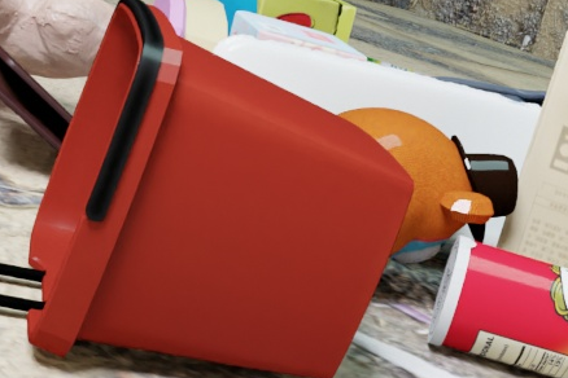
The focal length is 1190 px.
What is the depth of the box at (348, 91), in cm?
70.1
